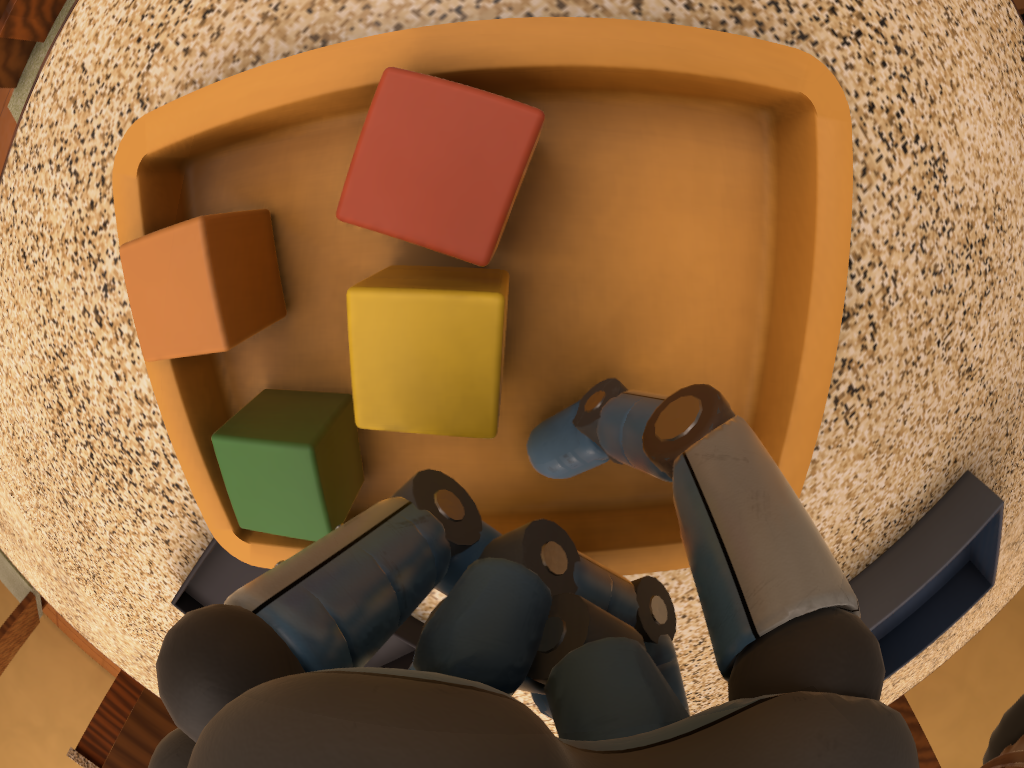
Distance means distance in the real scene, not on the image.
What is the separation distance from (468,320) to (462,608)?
0.064m

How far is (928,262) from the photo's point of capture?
133 millimetres

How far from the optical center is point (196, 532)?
0.198m

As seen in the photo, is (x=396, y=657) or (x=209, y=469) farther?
(x=396, y=657)

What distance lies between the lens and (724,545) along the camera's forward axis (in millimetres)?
61

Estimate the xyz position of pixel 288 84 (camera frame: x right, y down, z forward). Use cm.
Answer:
(-6.2, -8.3, 9.3)

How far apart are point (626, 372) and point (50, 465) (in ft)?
1.224

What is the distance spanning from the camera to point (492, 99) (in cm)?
8.5

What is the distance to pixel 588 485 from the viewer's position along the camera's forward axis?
17.3 cm

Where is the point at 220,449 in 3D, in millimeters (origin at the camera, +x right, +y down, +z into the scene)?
(-95, 21, 123)

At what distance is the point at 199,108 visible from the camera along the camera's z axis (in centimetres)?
9.4

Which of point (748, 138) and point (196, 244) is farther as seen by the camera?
point (748, 138)

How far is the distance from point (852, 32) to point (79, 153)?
339 millimetres

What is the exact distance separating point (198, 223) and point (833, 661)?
0.516 feet

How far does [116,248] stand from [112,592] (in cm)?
30.6

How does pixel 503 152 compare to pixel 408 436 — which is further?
pixel 408 436

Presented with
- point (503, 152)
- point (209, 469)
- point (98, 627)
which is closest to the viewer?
point (503, 152)

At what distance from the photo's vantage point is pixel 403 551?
0.077 m

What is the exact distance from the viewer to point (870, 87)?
108 millimetres

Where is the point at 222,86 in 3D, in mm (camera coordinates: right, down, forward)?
(-86, -88, 92)

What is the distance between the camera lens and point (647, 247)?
0.137m

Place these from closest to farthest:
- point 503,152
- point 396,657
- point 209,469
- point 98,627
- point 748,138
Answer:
point 503,152, point 748,138, point 209,469, point 396,657, point 98,627

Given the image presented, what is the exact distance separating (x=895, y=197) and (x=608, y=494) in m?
0.178
